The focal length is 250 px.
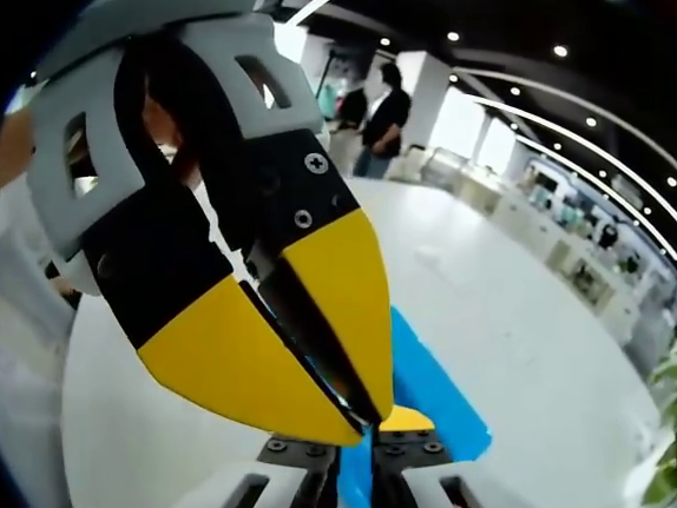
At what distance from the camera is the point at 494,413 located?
0.680ft

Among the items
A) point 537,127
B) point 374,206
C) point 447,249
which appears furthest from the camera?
point 537,127

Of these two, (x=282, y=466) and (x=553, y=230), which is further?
(x=553, y=230)

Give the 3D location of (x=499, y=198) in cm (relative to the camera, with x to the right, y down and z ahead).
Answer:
(159.5, -60.3, 211.5)

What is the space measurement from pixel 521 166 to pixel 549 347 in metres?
4.90

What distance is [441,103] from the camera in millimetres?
3169

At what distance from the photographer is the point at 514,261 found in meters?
0.60

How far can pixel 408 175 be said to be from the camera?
295.8cm

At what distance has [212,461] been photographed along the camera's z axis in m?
0.13

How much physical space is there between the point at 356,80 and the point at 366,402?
6.664 feet

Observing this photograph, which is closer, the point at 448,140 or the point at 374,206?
the point at 374,206

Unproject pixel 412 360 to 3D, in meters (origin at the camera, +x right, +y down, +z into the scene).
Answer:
(0.071, 0.102, 0.219)

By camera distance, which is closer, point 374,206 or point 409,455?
point 409,455

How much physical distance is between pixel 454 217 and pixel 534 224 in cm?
157.7

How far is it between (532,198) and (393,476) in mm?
4254

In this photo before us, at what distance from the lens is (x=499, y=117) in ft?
11.60

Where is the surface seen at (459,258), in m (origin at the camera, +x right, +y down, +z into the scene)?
(0.265, 0.006, 0.509)

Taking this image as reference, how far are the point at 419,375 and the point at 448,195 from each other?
97.9 cm

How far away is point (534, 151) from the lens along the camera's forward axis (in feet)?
11.00

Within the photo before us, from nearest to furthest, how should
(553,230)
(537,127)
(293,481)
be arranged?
(293,481) → (553,230) → (537,127)

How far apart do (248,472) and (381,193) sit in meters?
0.76

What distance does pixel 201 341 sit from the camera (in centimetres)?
4.0

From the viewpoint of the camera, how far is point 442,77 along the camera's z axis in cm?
288.6
